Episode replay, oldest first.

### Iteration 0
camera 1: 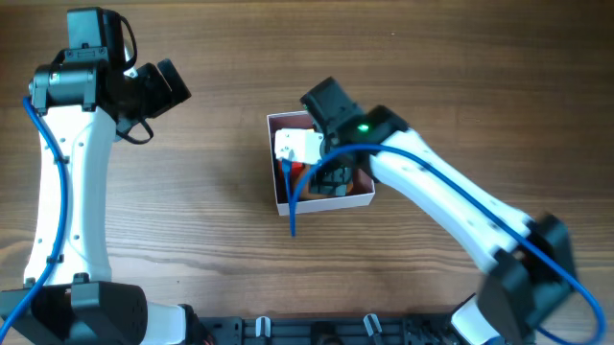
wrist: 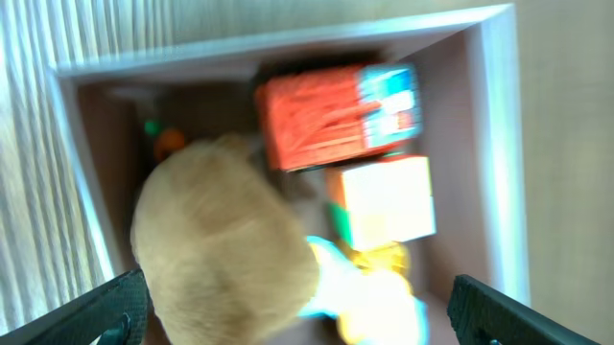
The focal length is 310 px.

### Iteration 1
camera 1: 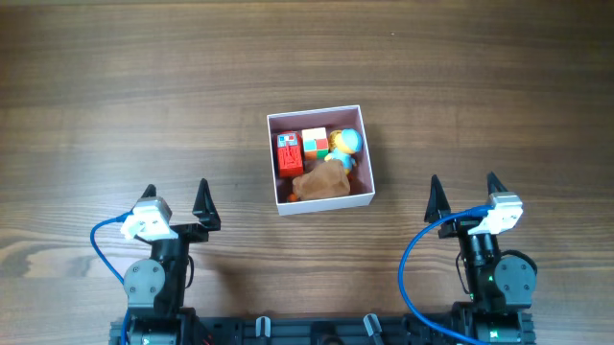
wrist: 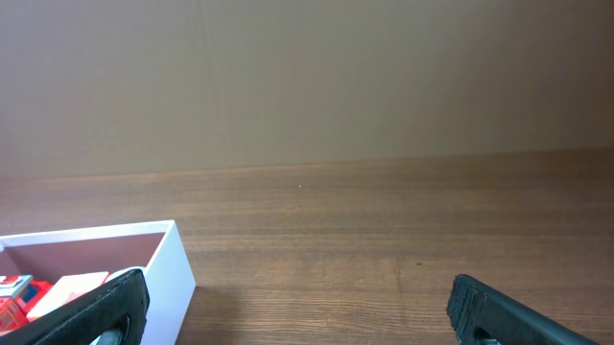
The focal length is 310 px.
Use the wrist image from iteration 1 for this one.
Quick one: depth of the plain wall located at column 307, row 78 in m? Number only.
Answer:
0.561
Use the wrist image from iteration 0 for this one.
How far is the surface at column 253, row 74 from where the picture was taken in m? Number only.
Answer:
0.205
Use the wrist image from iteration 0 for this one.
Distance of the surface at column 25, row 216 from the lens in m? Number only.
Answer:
0.191
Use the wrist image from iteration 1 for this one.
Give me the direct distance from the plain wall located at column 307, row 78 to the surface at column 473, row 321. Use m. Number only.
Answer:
0.523
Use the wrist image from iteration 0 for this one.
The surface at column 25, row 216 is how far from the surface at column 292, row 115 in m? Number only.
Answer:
0.181
